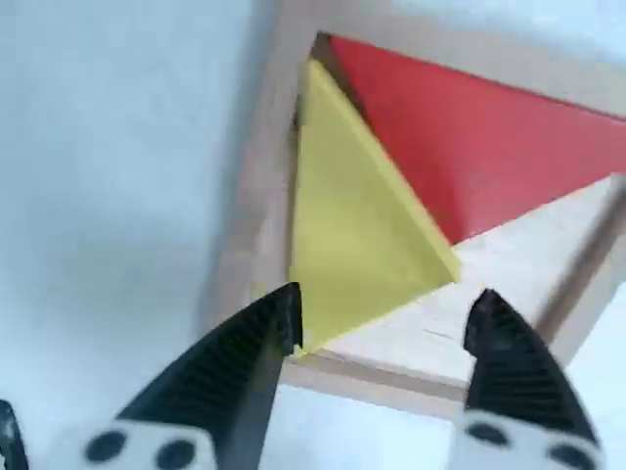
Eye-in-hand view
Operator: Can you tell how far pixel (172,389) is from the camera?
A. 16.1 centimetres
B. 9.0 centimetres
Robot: B. 9.0 centimetres
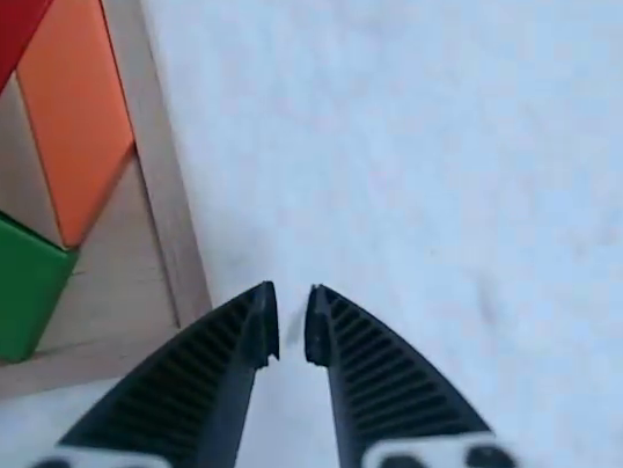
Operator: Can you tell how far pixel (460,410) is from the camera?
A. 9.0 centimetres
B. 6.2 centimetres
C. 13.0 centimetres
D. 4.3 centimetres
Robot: A. 9.0 centimetres
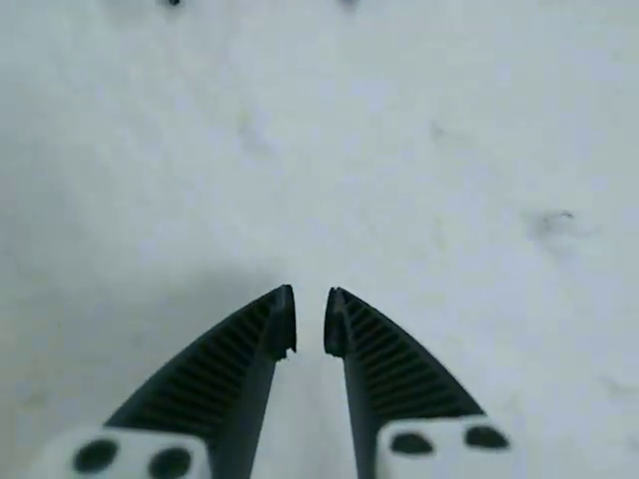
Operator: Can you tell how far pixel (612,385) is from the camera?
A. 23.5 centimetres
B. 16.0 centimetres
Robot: B. 16.0 centimetres
